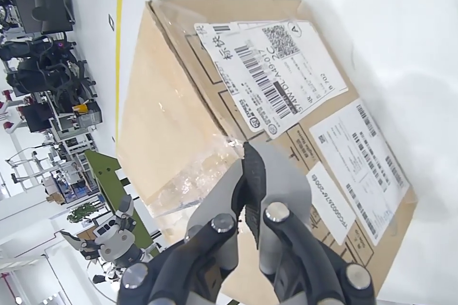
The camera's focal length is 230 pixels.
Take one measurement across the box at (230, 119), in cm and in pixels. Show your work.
True size ~ 25.2 cm
Edges: (127, 94), (395, 159)
Size in the image = sqrt((395 - 127)**2 + (159 - 94)**2) = 276 px
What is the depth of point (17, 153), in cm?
449.0
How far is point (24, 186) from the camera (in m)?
4.429
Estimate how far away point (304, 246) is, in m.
0.073
